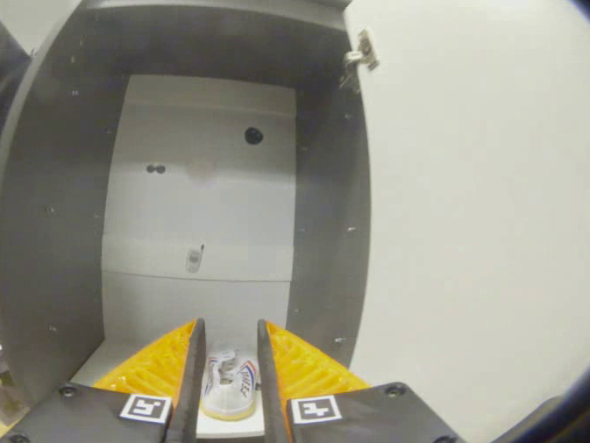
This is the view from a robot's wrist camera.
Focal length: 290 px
> Any idea how far the shoe cabinet at <50, 232> is from the surface at <152, 123>?
About 30.5 centimetres.
> Tell me how far into the scene the shoe cabinet at <50, 232> sits, measured from the camera.
About 21.5 centimetres.
> camera to the surface at <152, 123> distance pls
About 43.1 centimetres.
> I want the one farther from the camera, the surface at <330, 60> or the surface at <328, 30>.
The surface at <330, 60>.
